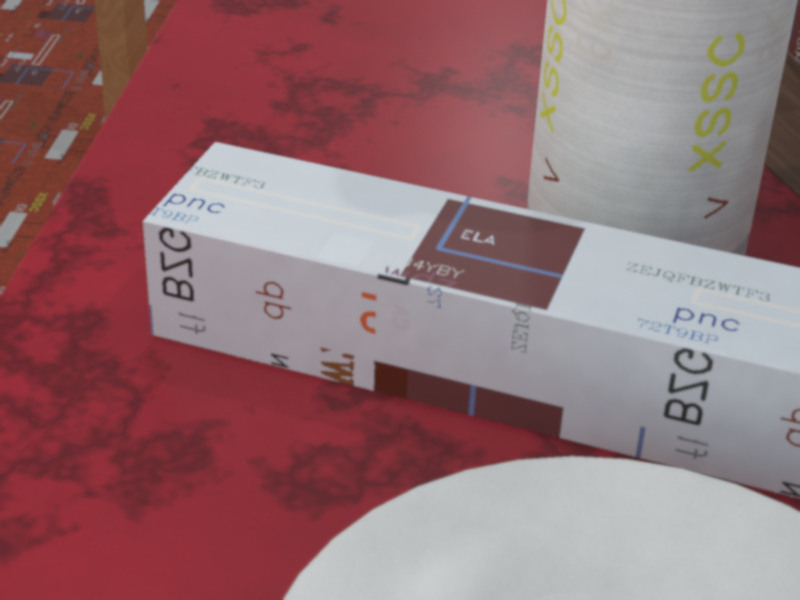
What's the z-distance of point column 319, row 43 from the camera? about 22.4 in
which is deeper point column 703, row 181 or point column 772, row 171 point column 772, row 171
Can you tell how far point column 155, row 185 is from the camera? about 19.0 in
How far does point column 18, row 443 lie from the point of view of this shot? about 15.1 in
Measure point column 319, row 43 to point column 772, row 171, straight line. about 6.9 in
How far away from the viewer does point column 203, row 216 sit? about 15.7 in
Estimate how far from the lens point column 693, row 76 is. about 15.5 in
